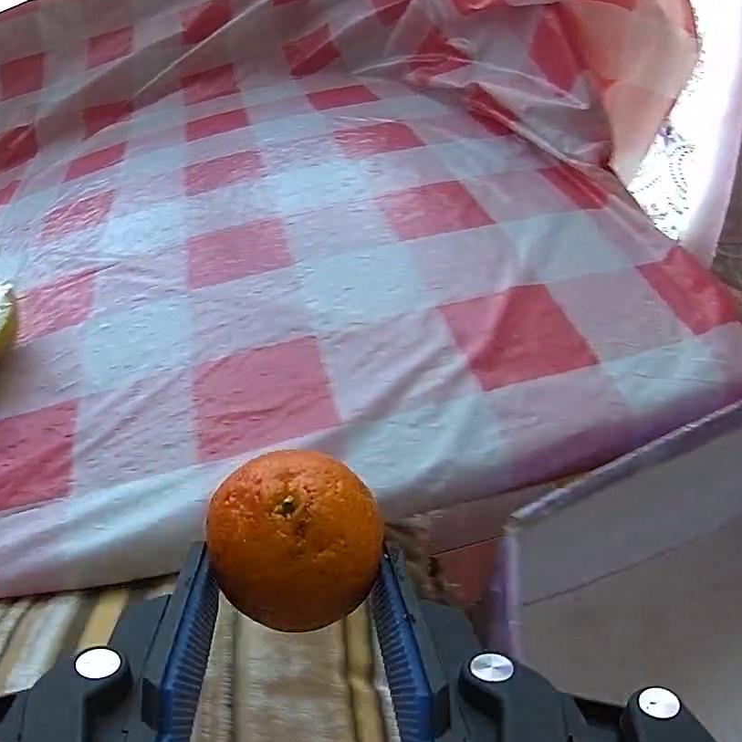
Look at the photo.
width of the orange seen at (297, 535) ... 3.4 centimeters
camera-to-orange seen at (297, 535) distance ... 10.1 centimeters
